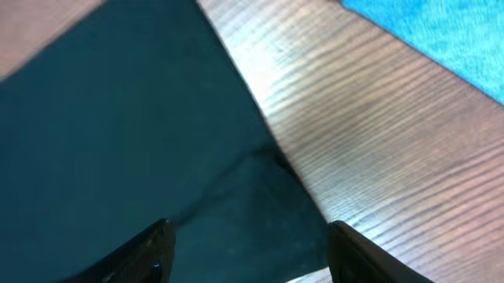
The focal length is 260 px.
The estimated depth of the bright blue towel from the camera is 21.4 cm.
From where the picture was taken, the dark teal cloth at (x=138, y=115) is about 26.6 cm away.
